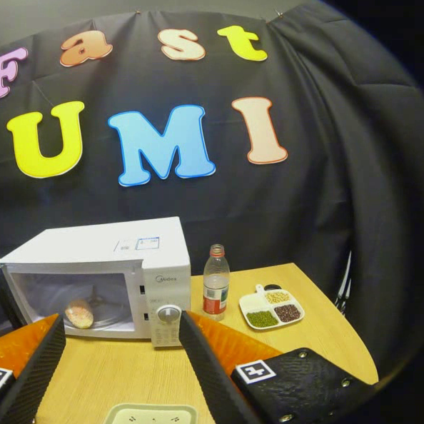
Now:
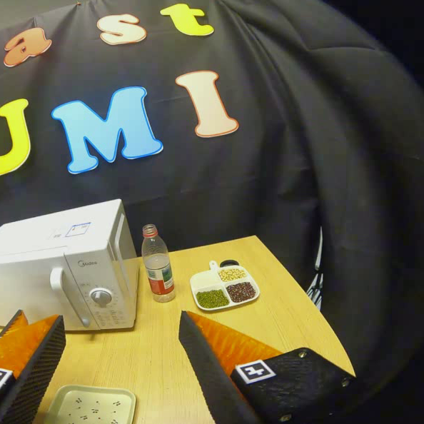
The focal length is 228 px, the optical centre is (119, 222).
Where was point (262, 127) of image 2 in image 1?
[308, 158]
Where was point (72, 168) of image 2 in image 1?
[123, 180]
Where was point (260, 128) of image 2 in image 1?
[307, 159]
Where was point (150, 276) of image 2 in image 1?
[207, 295]
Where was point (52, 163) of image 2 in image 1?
[102, 172]
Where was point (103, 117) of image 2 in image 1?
[161, 132]
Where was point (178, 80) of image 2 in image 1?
[234, 103]
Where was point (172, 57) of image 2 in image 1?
[229, 79]
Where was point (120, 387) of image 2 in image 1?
[178, 404]
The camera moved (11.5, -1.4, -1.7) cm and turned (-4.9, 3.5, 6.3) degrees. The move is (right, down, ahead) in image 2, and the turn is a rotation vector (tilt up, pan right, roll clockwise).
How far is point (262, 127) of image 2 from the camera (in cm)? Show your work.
Match in image 1: (308, 158)
Lens distortion: too large to triangulate
Estimated depth ≈ 64.2 cm
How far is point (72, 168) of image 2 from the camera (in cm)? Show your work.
Match in image 1: (123, 180)
Lens distortion: too large to triangulate
Estimated depth ≈ 78.4 cm
